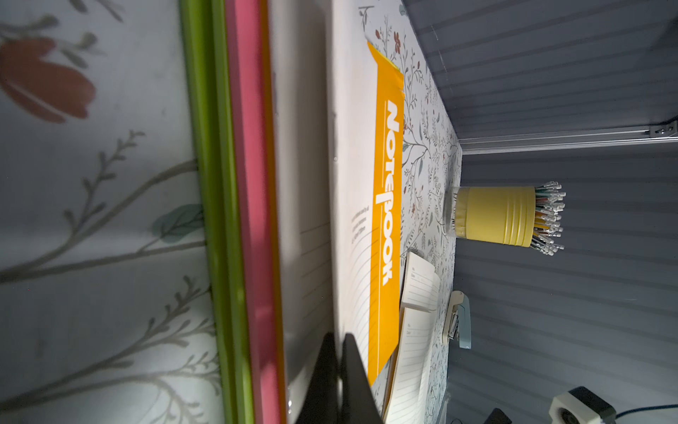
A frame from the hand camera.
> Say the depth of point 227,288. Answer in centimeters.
9.2 cm
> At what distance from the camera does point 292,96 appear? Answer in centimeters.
7.8 cm
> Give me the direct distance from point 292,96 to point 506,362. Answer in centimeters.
94.5 cm
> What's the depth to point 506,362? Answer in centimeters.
71.6 cm
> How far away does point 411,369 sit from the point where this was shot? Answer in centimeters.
32.3 cm
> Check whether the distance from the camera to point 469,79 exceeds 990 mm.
nope
